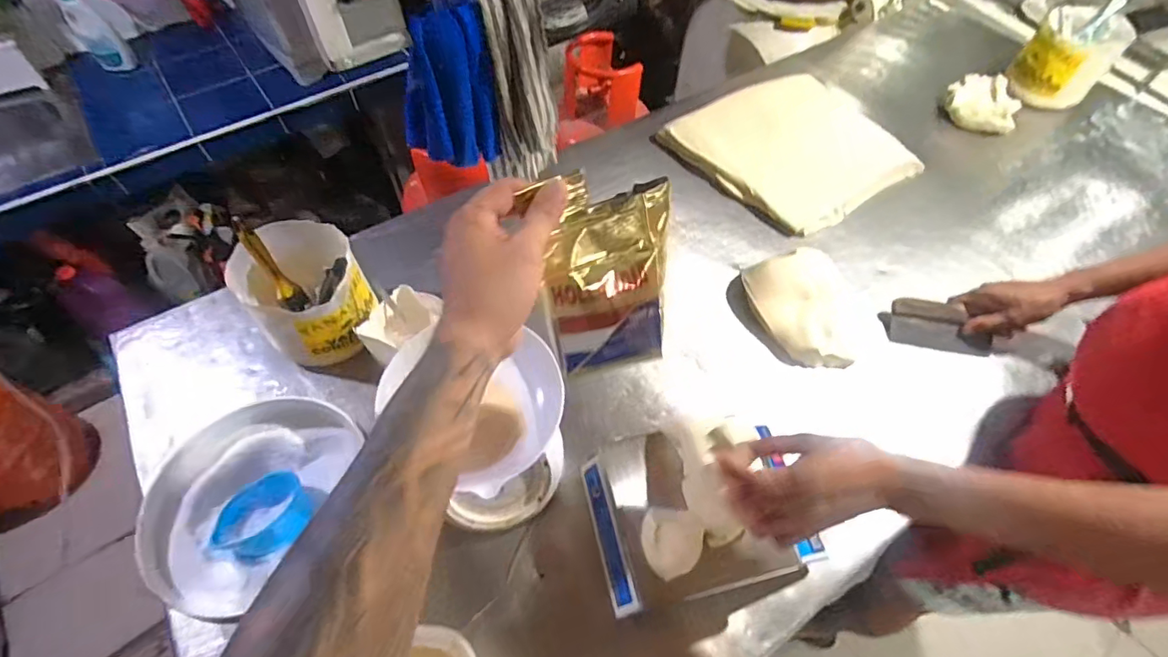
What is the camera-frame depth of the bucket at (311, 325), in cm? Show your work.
Edges: (260, 226), (358, 352)
True size across the line of sight ≈ 22.4 cm
Apparent size = √((358 − 260)² + (352 − 226)²) = 160 px
Focal length ≈ 510 px
Distance from the camera = focal length × true size / apparent size = 510 × 22.4 / 160 = 71.4 cm
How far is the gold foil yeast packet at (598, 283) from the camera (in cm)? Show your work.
Edges: (582, 170), (567, 369)
True size across the line of sight ≈ 15.5 cm
Apparent size = √((582 − 567)² + (369 − 170)²) = 200 px
Distance from the camera = focal length × true size / apparent size = 510 × 15.5 / 200 = 39.5 cm
